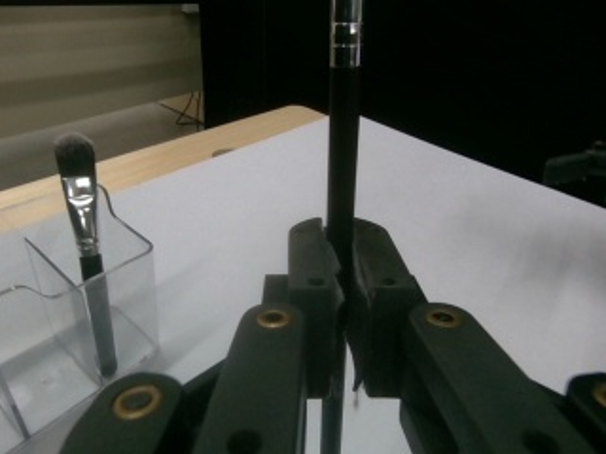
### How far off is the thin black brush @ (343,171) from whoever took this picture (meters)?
0.089

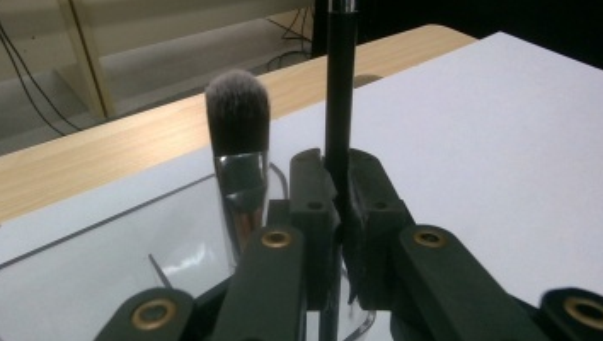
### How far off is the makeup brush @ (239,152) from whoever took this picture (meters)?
0.111

